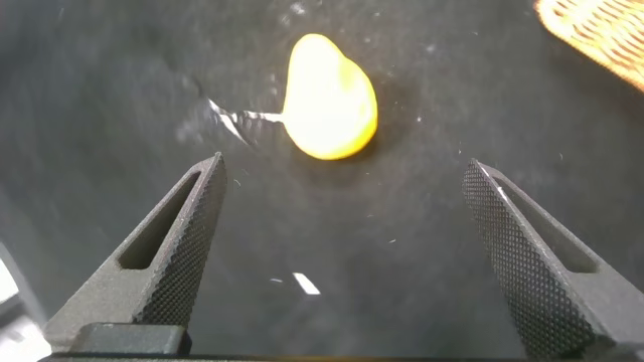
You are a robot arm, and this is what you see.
(1) What's the grasp width for the yellow pear, in millimeters? A rough figure will do. Number only.
Solution: 59
